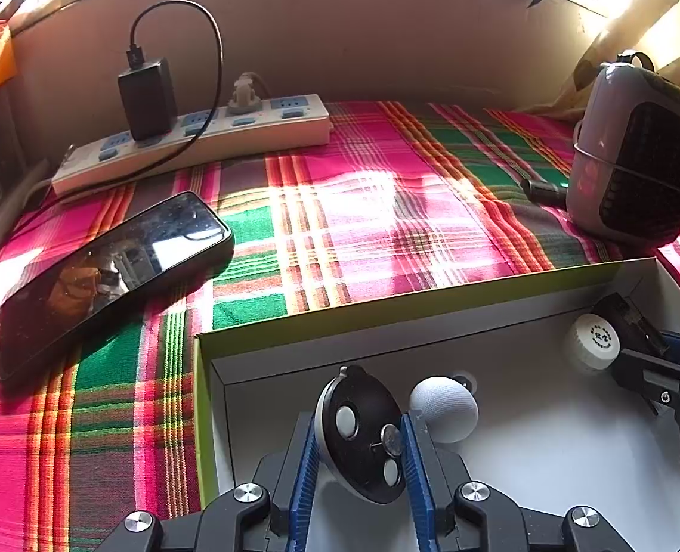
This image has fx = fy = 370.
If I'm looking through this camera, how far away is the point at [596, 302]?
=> 16.9 cm
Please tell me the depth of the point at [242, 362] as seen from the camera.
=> 13.2 cm
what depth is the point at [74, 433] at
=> 12.2 cm
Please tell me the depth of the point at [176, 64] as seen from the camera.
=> 35.5 cm
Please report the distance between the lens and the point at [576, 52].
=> 39.9 cm
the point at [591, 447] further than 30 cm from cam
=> No
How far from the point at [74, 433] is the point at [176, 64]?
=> 40.5 cm
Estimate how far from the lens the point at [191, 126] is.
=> 28.3 cm
